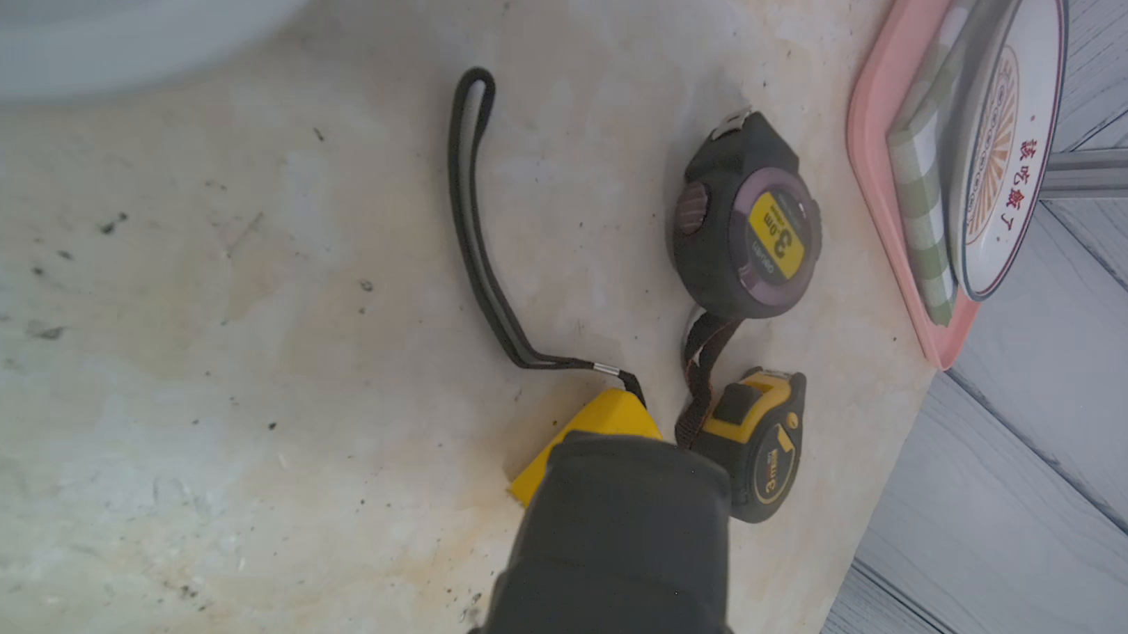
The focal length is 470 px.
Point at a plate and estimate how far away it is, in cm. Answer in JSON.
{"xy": [1008, 125], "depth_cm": 32.5}
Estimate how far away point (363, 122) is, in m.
0.118
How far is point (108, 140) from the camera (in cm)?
9.3
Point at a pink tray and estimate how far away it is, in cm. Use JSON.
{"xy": [915, 26], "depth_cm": 26.4}
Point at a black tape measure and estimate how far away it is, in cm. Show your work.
Location: (748, 212)
Opposite edges: (746, 110), (746, 520)
Apparent size = 520 - 110 = 410 px
Physical size: about 16.1 cm
Distance from the camera = focal length * physical size / apparent size = 470 * 16.1 / 410 = 18.5 cm
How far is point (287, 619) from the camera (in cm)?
13.7
